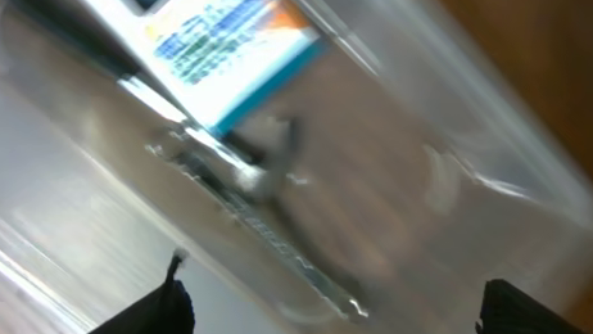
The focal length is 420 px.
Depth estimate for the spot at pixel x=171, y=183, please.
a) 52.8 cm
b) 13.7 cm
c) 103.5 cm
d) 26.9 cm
d)
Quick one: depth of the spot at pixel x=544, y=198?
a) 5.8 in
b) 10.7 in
b)
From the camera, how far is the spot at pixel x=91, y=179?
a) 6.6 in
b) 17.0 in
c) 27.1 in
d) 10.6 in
d)
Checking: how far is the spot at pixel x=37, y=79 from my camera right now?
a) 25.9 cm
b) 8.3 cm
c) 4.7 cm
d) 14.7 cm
a)
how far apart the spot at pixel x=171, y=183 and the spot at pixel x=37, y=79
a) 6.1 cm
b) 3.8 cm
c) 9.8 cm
c)
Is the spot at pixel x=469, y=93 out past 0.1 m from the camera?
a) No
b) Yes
b)
